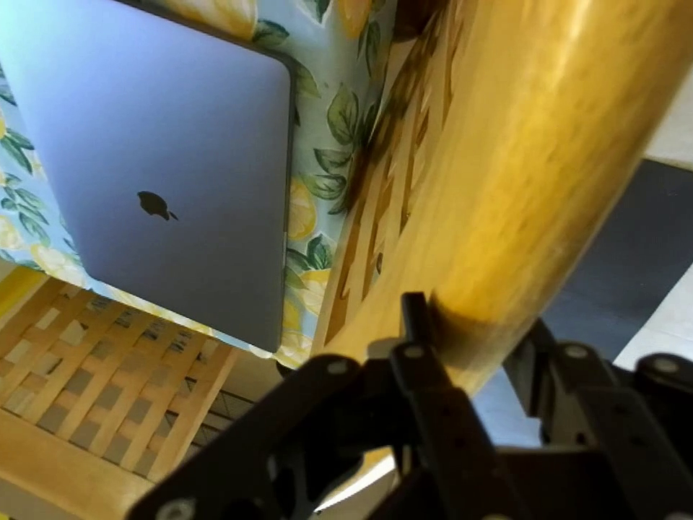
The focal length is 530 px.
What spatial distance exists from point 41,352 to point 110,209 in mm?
560

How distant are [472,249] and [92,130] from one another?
41.4 cm

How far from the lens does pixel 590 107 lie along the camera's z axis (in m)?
0.09

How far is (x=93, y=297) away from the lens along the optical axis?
1.00m

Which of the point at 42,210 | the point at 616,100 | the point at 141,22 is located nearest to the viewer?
the point at 616,100

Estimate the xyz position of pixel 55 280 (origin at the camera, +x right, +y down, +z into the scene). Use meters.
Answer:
(-0.534, 0.038, 1.002)

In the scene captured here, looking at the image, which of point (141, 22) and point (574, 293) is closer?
point (141, 22)

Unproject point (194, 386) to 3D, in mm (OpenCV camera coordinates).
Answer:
(-261, 218, 926)

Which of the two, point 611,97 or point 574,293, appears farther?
point 574,293

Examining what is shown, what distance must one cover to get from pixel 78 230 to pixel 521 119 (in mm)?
571

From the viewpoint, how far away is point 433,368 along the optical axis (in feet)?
0.39

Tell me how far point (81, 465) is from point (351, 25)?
835mm

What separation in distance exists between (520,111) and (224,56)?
28.6cm

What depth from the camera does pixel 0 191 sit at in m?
0.62

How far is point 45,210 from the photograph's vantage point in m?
0.61

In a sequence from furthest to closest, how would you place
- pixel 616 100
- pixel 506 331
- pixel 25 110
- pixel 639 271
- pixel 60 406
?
1. pixel 639 271
2. pixel 60 406
3. pixel 25 110
4. pixel 506 331
5. pixel 616 100

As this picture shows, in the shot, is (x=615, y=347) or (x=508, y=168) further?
(x=615, y=347)

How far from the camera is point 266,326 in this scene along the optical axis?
572 mm

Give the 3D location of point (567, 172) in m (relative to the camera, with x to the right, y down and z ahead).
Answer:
(0.043, -0.017, 0.101)

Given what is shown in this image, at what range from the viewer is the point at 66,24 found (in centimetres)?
38.0

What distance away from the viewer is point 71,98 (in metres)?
0.43

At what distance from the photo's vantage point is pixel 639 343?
4.810ft

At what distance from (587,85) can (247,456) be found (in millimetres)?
87
